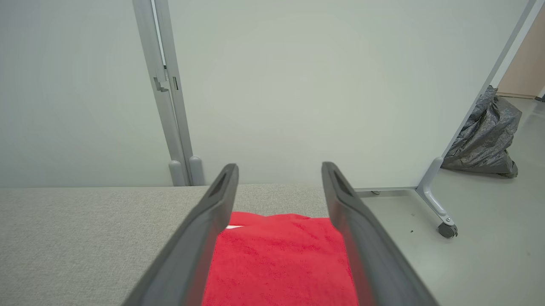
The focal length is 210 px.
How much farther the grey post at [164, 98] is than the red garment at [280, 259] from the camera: 32.7cm.
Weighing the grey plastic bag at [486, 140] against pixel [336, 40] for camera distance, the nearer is pixel [336, 40].
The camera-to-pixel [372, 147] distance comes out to 75.3cm.
